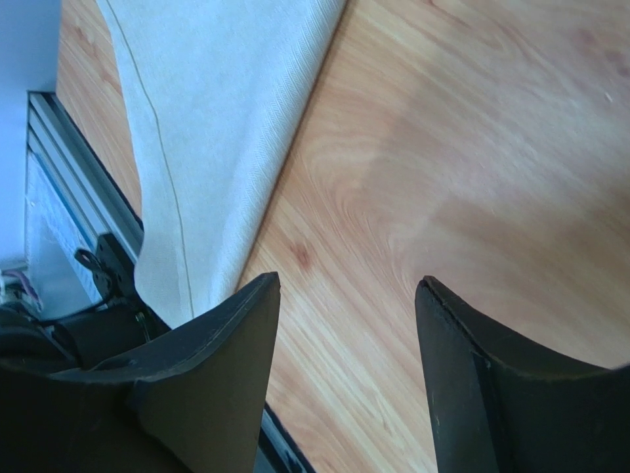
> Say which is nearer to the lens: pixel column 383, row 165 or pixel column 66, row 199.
Of pixel column 383, row 165 and pixel column 66, row 199, nearest the camera position is pixel column 383, row 165.
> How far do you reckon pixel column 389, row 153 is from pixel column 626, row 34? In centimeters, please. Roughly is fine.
Going straight from pixel column 389, row 153 to pixel column 626, row 34 covers 9cm.
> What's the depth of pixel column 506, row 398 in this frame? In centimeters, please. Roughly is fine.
The distance from the camera to pixel column 506, row 398 is 6cm.
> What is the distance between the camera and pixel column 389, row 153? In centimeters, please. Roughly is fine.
Measured from the camera, pixel column 389, row 153 is 18cm away.
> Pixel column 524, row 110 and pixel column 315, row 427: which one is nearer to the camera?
In the depth comparison of pixel column 524, row 110 and pixel column 315, row 427, the closer one is pixel column 524, row 110.
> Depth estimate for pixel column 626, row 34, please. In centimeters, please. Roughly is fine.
From the viewpoint of this photo, pixel column 626, row 34 is 12cm away.
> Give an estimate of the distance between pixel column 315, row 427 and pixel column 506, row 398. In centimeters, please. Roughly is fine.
The vector from pixel column 315, row 427 to pixel column 506, row 398 has a length of 23cm.
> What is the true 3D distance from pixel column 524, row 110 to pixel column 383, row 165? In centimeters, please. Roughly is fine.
A string stretched from pixel column 524, row 110 to pixel column 383, row 165 would measure 6cm.
